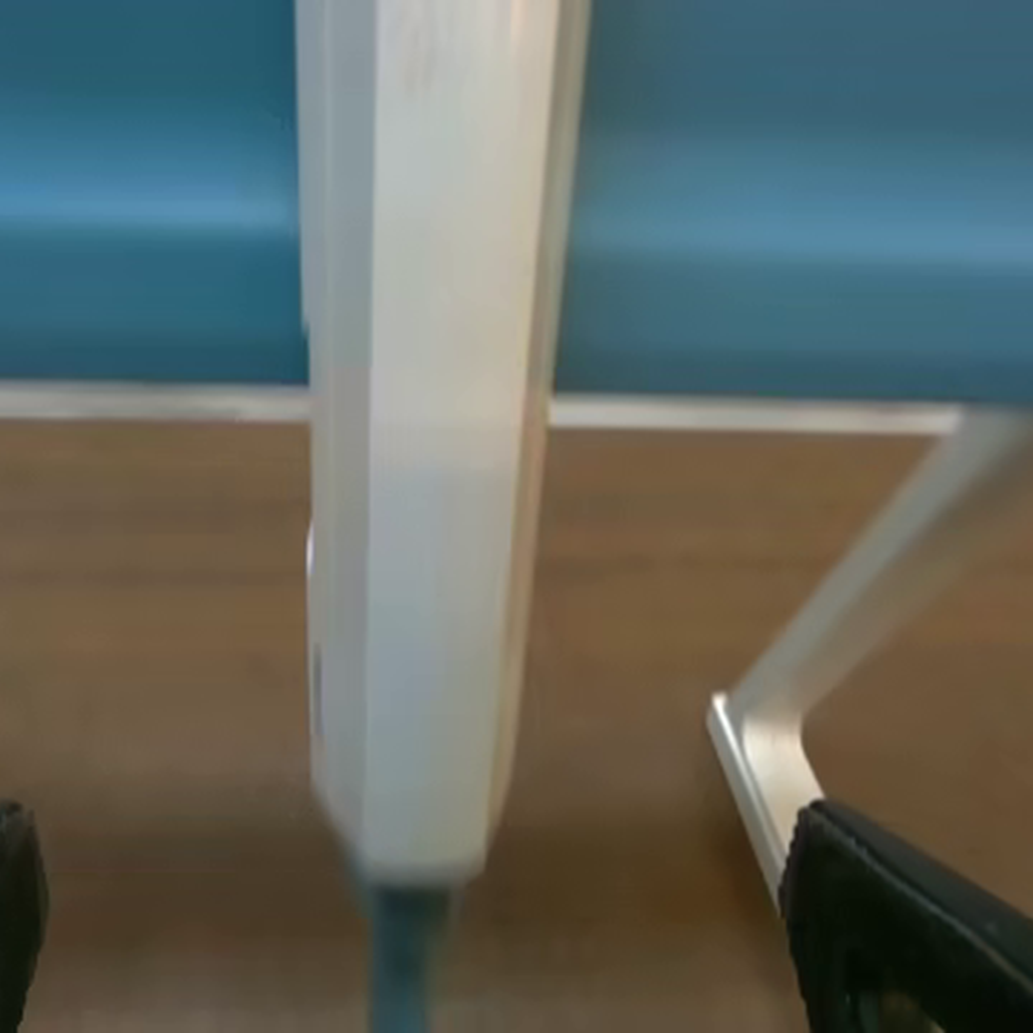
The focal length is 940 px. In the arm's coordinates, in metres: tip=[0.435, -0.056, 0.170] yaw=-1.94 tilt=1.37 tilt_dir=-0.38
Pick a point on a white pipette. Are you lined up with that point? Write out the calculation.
White pipette: pixel (414, 489)
Where the gripper would land if lowered straight down: below the image
Offset right in the image ≈ -0.002 m
Offset up in the image ≈ 0.026 m
Image right, in the arm's axes = (cos(yaw), sin(yaw)) = (cos(-1.94), sin(-1.94)) = (-0.361, -0.933)
Image up, in the arm's axes = (-sin(yaw), cos(yaw)) = (0.933, -0.361)
Move = offset right × image right + offset up × image up = -0.002 × (-0.361, -0.933) + 0.026 × (0.933, -0.361) = (0.025, -0.008) m
Goal = tip + move = (0.435, -0.056) + (0.025, -0.008) = (0.460, -0.064) m
Length of the move = √(0.025² + (-0.008)²) = 0.026 m
Lined up (within 0.02 m)? 0.026 ≥ 0.02, so no
